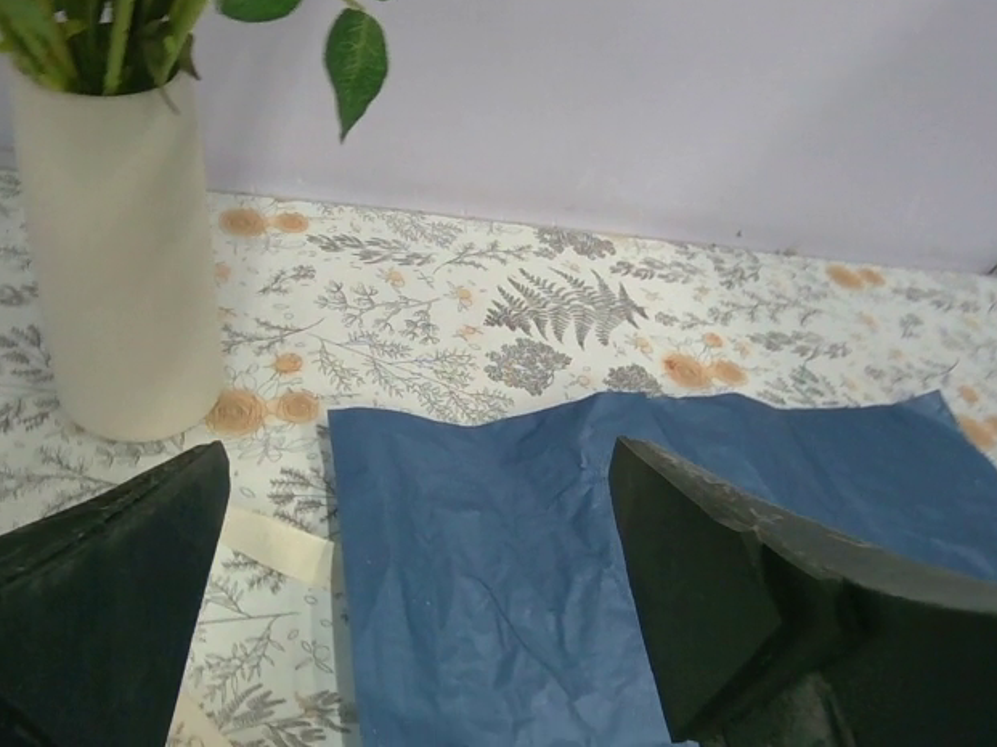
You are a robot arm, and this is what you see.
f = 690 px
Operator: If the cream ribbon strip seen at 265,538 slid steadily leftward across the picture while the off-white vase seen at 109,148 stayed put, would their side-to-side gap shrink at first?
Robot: yes
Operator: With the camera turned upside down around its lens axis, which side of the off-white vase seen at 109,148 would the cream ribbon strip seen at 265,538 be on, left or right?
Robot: left
